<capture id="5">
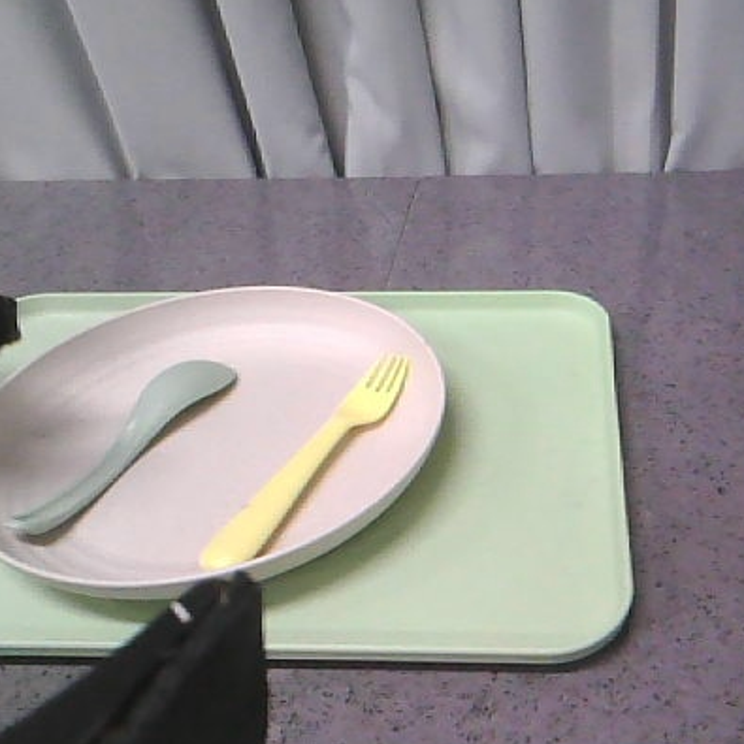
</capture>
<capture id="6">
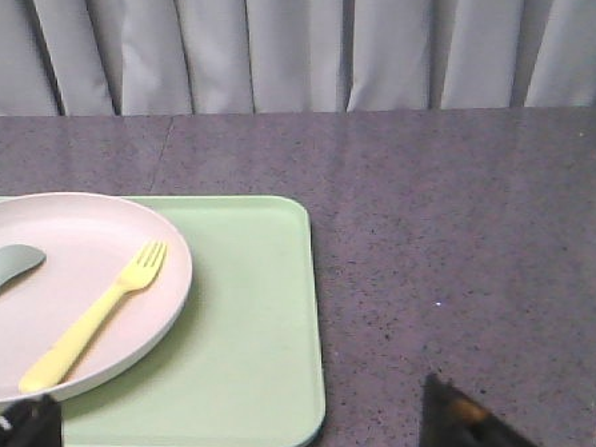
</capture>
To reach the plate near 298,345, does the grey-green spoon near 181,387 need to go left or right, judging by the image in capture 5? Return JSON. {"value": "right"}
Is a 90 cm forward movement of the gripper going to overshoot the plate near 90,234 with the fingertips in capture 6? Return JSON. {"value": true}
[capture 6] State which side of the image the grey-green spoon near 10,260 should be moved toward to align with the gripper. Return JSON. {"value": "right"}
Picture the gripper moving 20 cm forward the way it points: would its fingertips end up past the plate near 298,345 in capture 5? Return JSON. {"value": false}
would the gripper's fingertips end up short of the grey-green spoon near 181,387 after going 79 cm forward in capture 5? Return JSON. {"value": false}
